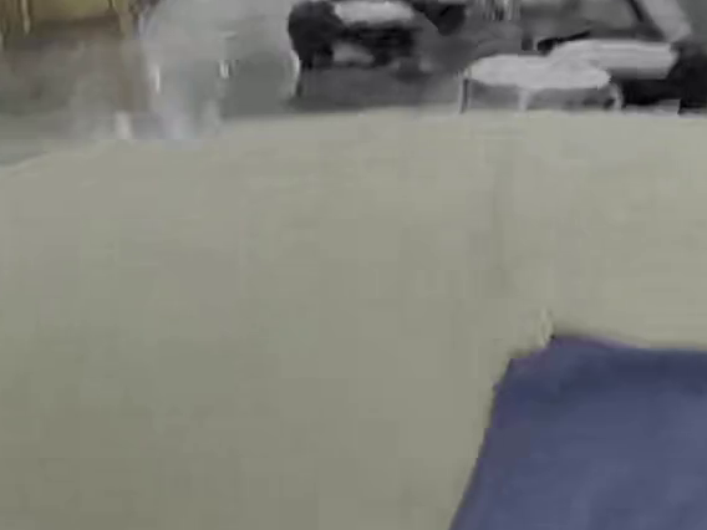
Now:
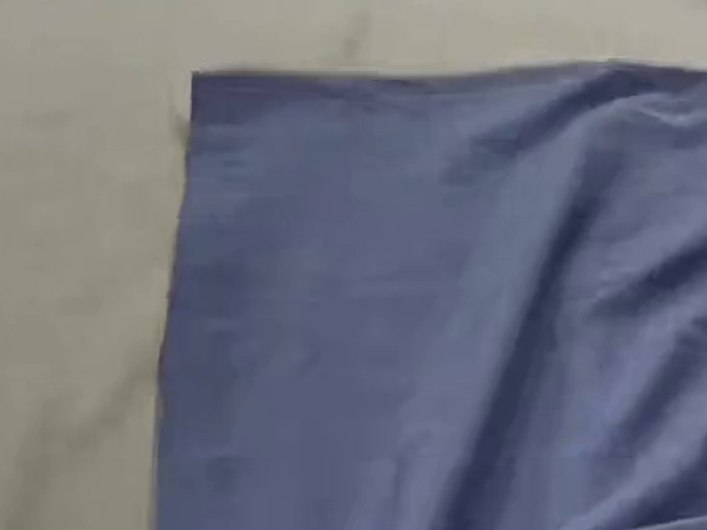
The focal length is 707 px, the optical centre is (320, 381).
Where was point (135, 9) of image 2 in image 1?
[273, 185]
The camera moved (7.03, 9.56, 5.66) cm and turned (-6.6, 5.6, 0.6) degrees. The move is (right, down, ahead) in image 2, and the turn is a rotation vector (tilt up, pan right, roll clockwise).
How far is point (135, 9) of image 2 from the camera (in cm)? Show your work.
Match in image 1: (273, 185)
Lens distortion: too large to triangulate
Depth ≈ 68.9 cm
